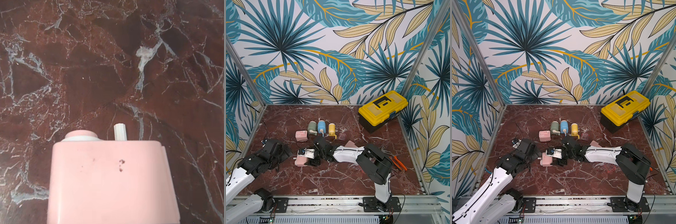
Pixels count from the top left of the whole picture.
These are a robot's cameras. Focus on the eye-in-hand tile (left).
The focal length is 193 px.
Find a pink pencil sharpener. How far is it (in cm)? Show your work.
Pixel: (109, 182)
Endpoints: (49, 193), (176, 200)
Size in the image = √((176 − 49)² + (200 − 193)²) = 127 px
True size ≈ 7.6 cm
Depth = focal length × true size ÷ size in the image = 193 × 7.6 ÷ 127 = 11.5 cm
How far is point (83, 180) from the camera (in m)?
0.115
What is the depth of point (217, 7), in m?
0.297
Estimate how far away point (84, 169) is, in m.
0.118
